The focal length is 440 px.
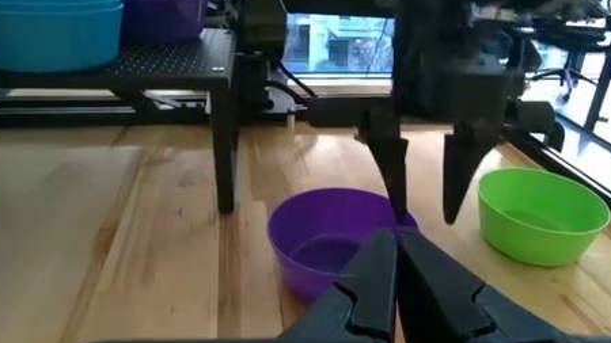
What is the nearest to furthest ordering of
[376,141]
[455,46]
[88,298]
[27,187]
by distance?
[455,46]
[376,141]
[88,298]
[27,187]

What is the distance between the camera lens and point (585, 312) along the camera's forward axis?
318 millimetres

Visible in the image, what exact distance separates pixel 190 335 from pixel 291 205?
12.9 cm

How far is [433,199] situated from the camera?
0.470 m

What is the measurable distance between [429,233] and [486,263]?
0.061 meters

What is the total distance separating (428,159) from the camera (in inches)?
22.11

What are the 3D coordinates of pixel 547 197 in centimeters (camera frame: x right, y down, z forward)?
(25.1, 2.7, 42.8)

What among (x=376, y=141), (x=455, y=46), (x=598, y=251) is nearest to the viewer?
(x=455, y=46)

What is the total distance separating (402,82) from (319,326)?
260mm

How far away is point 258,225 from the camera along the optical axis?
422 mm

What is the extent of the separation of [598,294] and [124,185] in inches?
18.24

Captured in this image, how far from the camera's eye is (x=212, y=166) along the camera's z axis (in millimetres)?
532

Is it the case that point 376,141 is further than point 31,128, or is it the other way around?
point 31,128

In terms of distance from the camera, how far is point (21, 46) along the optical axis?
0.341 m

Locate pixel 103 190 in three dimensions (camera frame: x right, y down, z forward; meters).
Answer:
(-0.204, 0.019, 0.476)

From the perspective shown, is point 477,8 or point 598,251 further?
point 598,251

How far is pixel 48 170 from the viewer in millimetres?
512

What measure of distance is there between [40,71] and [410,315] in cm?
36.2

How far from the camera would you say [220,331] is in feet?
1.015

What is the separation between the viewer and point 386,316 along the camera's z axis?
0.063 m

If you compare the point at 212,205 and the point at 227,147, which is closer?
the point at 227,147

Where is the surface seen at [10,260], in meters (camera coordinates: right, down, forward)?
(-0.232, 0.071, 0.375)

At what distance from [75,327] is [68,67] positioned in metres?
0.193
